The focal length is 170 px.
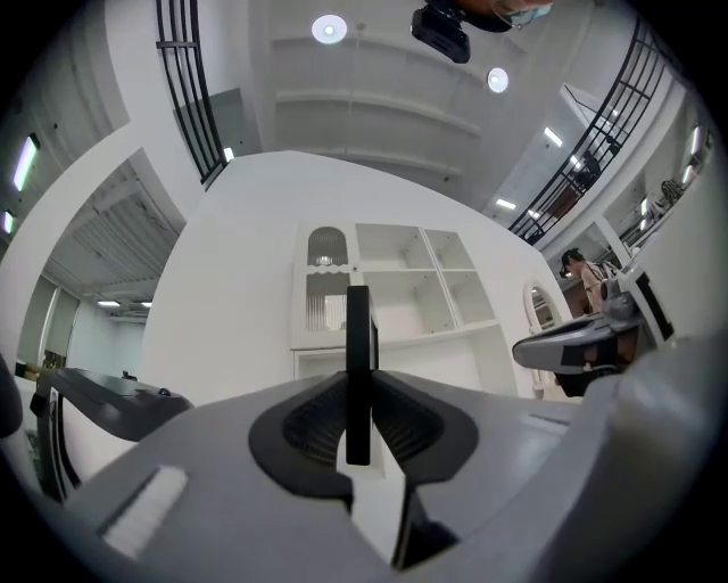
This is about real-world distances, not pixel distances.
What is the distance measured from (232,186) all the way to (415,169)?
13.441 ft

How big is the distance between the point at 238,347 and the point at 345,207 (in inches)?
48.17

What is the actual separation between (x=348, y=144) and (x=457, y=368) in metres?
4.67

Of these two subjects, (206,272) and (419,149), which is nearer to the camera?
(206,272)

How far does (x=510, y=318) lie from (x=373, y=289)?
3.590 ft

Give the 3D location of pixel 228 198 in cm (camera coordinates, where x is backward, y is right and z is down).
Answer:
(-122.9, -123.7, -83.7)

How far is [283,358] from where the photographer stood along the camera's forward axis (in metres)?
0.73

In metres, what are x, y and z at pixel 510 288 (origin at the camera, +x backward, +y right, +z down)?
(-1.206, 1.259, -0.008)

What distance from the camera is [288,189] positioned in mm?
1365

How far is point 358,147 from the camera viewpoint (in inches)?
133.68

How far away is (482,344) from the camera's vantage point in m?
0.84

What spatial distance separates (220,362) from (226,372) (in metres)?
0.07

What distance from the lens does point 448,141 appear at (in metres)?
3.02

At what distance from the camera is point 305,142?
3.17 metres

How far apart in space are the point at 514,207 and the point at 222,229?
6395mm

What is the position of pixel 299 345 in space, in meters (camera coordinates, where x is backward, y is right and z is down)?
(-0.545, -0.213, 0.189)

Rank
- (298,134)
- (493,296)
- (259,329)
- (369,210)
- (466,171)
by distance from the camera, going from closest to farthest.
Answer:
(259,329) < (493,296) < (369,210) < (298,134) < (466,171)

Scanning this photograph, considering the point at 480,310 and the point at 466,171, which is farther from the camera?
the point at 466,171

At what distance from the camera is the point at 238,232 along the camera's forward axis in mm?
1048

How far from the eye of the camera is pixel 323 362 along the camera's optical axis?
0.76 m

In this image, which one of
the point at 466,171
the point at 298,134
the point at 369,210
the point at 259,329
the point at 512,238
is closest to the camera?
the point at 259,329

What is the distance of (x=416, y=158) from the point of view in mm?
3515

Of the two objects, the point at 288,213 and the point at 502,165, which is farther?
the point at 502,165
